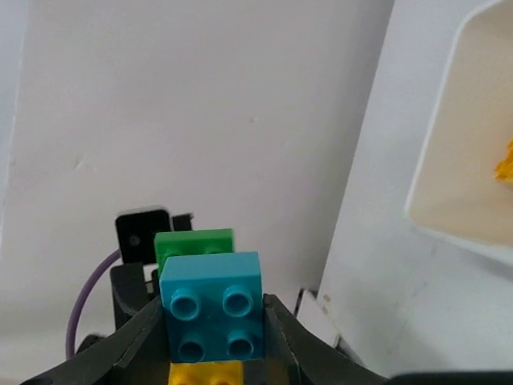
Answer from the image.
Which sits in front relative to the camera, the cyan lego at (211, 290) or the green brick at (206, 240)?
The cyan lego.

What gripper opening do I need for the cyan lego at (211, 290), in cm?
I'd estimate 3.0 centimeters.

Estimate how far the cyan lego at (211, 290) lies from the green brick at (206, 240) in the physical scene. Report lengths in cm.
About 5.1 centimeters, straight-line.

